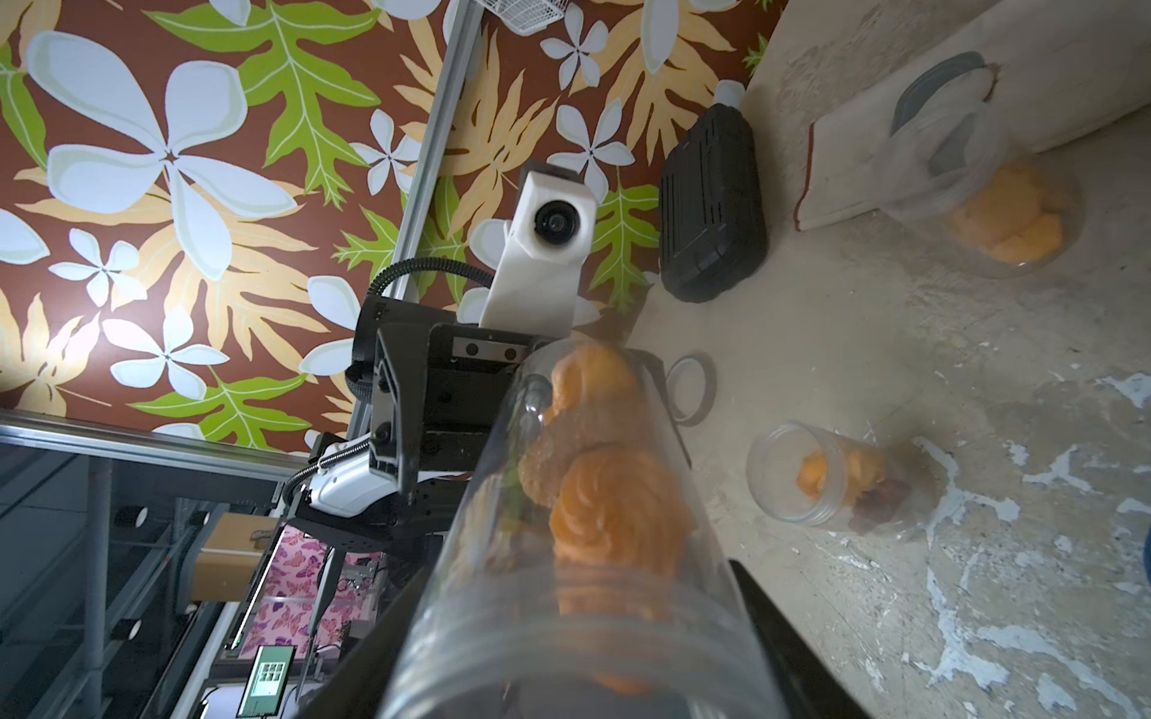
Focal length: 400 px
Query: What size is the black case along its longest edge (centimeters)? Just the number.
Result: 24.9
